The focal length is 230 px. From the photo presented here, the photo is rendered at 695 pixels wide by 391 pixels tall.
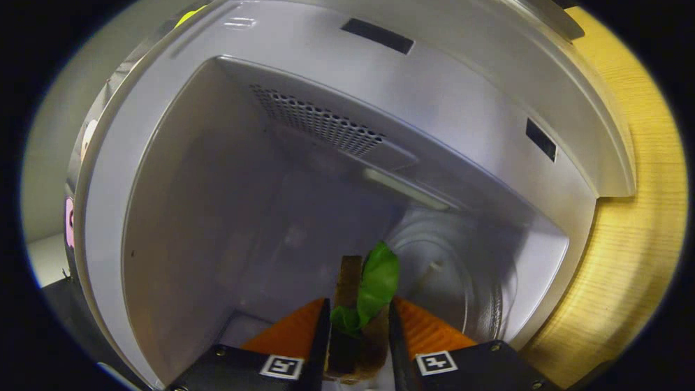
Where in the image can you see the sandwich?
(360,311)

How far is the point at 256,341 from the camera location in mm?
72

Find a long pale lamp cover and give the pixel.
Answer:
(406, 189)

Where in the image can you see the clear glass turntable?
(461, 276)

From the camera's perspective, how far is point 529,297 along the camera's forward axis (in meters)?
0.076

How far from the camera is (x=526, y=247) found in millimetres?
90

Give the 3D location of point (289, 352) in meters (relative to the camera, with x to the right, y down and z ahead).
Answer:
(-0.024, 0.069, 0.067)

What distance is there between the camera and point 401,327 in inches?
3.51

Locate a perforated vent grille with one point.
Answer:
[315,121]

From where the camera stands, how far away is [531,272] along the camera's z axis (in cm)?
8.1

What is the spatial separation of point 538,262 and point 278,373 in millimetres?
127

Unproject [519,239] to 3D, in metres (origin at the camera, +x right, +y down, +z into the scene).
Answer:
(0.093, 0.026, 0.097)

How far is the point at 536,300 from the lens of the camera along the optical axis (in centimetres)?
7.0

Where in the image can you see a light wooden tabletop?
(642, 227)

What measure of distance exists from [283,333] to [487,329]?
0.342ft

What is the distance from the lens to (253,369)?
50mm

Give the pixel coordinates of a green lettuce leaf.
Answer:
(378, 282)

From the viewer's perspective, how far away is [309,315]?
3.96 inches
